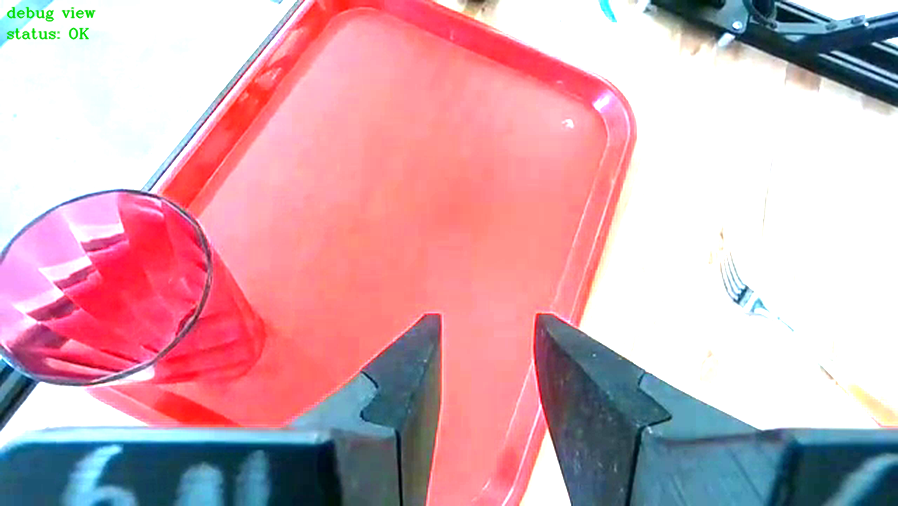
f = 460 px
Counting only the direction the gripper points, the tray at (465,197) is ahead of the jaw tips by 32.0 centimeters.
